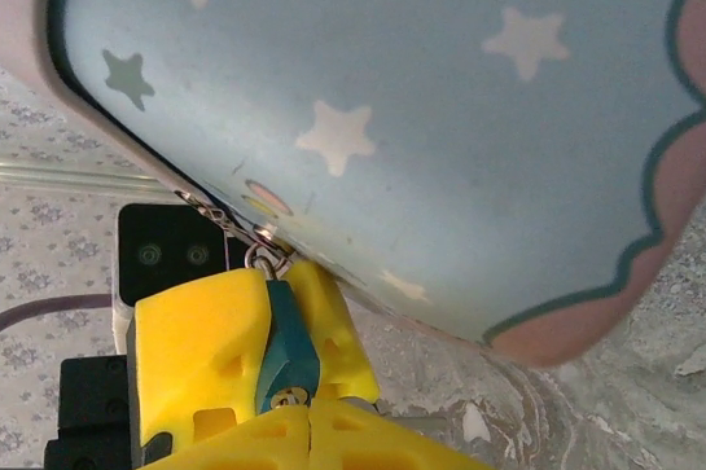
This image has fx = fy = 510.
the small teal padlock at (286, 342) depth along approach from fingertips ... 0.012 meters
